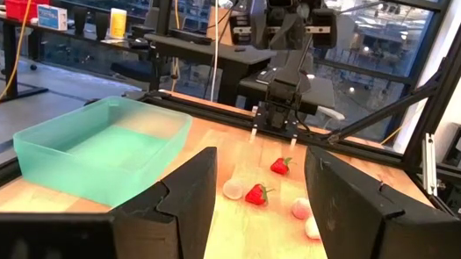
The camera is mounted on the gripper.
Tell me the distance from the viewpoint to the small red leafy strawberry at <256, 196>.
0.459m
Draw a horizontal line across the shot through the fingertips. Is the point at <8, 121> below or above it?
above
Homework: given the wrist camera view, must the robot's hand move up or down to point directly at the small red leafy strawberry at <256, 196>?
down
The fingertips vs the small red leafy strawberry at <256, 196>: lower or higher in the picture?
higher
